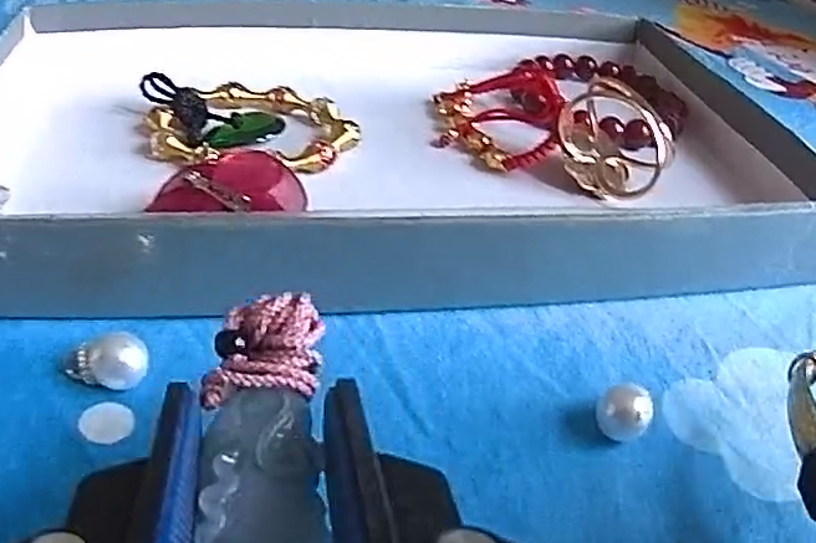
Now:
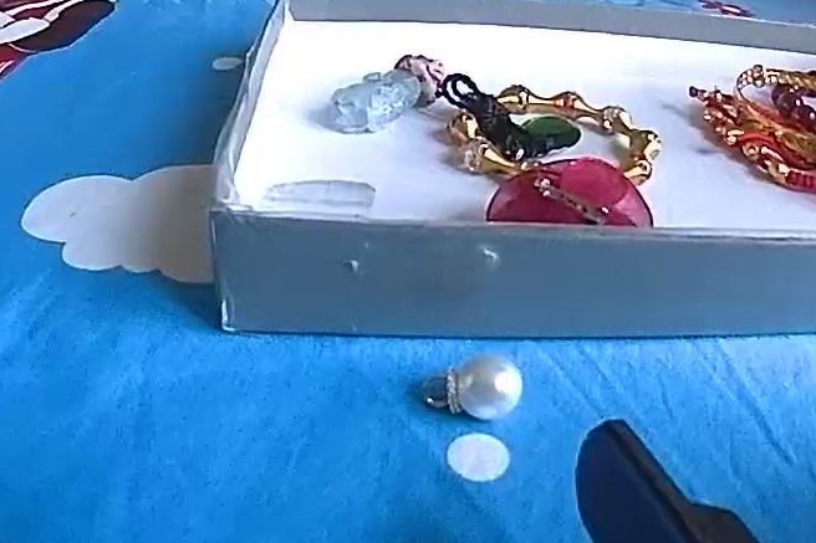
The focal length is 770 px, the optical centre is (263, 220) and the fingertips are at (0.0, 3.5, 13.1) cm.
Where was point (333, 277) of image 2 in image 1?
out of view
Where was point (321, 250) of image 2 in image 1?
out of view
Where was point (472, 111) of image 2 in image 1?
[168, 105]
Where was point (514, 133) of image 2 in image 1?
[214, 126]
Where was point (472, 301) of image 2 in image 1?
[120, 285]
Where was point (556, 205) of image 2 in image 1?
[200, 195]
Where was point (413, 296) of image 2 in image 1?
[67, 282]
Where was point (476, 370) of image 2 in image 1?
[103, 345]
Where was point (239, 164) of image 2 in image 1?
out of view
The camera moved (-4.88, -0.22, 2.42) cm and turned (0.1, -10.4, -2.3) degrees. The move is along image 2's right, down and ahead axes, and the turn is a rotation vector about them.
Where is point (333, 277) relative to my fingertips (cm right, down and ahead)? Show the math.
In image 1: out of view, so can't triangulate
Depth ≈ 16.3 cm
Right of the camera = (x - centre x) × depth / focal length = (333 - 263) × 16.3 / 770 = 1.5 cm
Down from the camera = (y - centre y) × depth / focal length = (277 - 220) × 16.3 / 770 = 1.2 cm
Offset = (right, down, depth) - fingertips = (1.5, 1.2, 16.3) - (0.0, 3.5, 13.1) = (1.5, -2.3, 3.2) cm
Between the fingers? no
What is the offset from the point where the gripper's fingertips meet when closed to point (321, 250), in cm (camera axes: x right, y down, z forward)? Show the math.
In image 1: out of view, so can't triangulate
Depth ≈ 16.0 cm
Right of the camera = (x - centre x) × depth / focal length = (321 - 263) × 16.0 / 770 = 1.2 cm
Down from the camera = (y - centre y) × depth / focal length = (250 - 220) × 16.0 / 770 = 0.6 cm
Offset = (right, down, depth) - fingertips = (1.2, 0.6, 16.0) - (0.0, 3.5, 13.1) = (1.2, -2.9, 2.9) cm
Between the fingers? no
